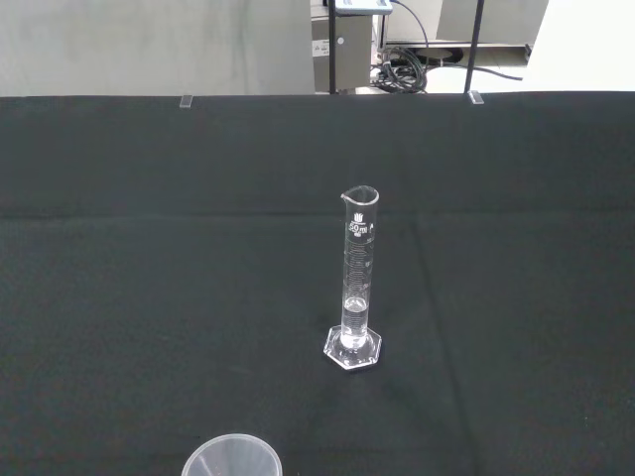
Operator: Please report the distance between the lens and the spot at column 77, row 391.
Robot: About 590 millimeters
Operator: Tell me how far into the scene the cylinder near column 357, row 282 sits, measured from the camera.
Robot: About 556 millimeters
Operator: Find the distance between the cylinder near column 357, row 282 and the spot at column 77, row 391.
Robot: About 291 millimeters
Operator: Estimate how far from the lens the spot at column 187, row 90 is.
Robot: About 1834 millimeters
